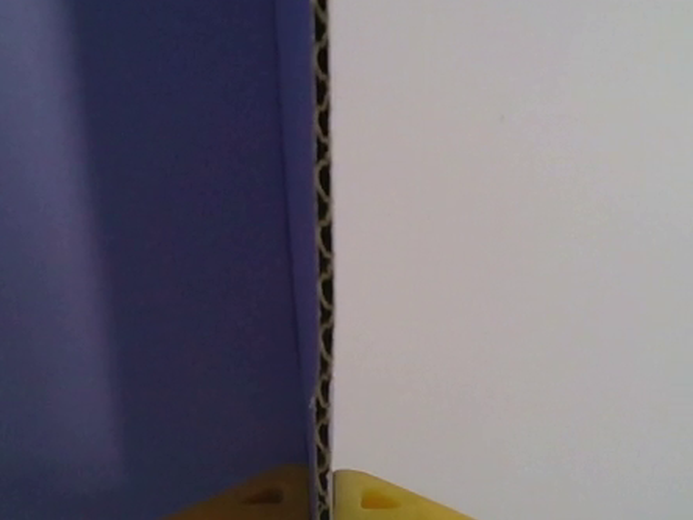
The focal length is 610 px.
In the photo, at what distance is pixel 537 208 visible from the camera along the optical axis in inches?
18.60

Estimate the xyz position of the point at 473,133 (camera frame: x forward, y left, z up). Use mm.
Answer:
(456, -94, 93)

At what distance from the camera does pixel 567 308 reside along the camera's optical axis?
0.502 metres

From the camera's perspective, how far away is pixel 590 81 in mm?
431

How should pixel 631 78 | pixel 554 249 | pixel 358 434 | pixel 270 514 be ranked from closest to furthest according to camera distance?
1. pixel 270 514
2. pixel 631 78
3. pixel 554 249
4. pixel 358 434

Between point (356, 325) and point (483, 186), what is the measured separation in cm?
15.9

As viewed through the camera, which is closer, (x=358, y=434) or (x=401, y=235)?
(x=401, y=235)

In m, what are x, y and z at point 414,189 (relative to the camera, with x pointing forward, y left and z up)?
(0.480, -0.053, 0.055)

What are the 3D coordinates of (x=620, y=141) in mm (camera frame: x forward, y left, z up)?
(445, -196, 85)

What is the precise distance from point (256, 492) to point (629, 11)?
433 mm

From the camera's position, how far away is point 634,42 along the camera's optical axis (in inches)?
16.47

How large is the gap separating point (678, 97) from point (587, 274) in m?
0.142

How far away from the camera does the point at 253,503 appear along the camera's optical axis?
78 mm

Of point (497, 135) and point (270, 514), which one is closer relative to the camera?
point (270, 514)

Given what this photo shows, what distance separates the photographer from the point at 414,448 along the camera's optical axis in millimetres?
573

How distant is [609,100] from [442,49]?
122 mm

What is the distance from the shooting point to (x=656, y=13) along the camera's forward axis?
1.345 ft

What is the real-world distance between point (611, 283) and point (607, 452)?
0.555 ft

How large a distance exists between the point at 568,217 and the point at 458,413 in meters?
0.202

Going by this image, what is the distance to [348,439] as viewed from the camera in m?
0.575

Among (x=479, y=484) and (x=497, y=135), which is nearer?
(x=497, y=135)

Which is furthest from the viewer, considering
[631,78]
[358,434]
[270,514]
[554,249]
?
[358,434]

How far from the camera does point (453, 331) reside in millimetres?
524
